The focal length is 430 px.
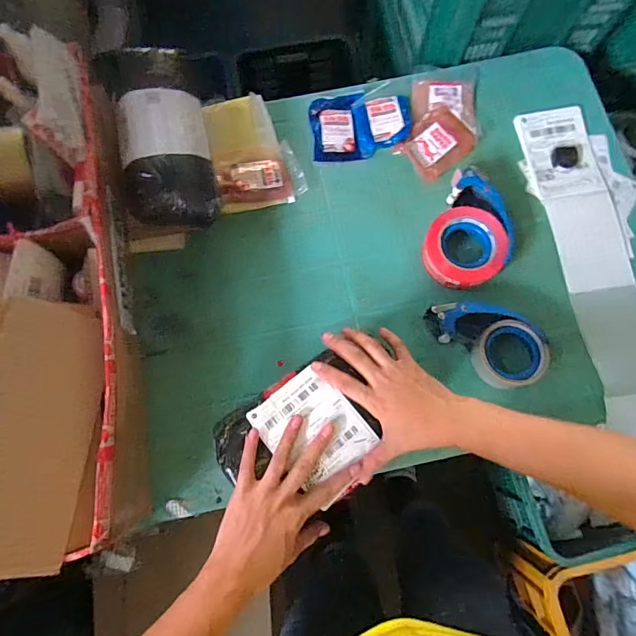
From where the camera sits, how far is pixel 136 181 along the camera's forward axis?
0.527m

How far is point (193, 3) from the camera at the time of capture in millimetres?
1437

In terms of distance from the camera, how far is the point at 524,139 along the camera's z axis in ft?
2.166

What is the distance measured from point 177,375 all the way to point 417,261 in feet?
1.267

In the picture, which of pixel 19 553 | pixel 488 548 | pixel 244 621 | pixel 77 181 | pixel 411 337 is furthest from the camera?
pixel 488 548

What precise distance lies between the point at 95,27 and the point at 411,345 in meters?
1.371

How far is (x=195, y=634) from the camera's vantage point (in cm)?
37.9

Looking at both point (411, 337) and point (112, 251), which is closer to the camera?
point (112, 251)

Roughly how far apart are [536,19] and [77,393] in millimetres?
839

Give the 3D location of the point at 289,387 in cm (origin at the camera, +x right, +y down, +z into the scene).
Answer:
(-3.4, 8.0, 50.7)

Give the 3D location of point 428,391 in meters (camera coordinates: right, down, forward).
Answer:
(0.115, 0.076, 0.456)

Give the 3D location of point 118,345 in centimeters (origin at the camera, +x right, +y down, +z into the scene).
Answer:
(-22.8, 3.0, 48.6)

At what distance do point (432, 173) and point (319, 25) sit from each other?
1.406 metres

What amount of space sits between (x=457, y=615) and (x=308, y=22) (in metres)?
1.912

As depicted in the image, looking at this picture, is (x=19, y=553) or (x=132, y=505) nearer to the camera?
(x=19, y=553)

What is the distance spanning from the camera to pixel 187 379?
0.600 meters

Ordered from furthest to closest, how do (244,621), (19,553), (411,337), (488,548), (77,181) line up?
(488,548)
(244,621)
(411,337)
(77,181)
(19,553)

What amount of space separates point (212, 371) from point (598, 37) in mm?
831

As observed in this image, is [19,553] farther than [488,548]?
No

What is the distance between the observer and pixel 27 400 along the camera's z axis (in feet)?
1.431

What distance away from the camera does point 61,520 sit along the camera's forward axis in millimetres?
452

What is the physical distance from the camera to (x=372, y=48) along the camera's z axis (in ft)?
3.241

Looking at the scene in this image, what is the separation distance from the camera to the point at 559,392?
59.7 centimetres
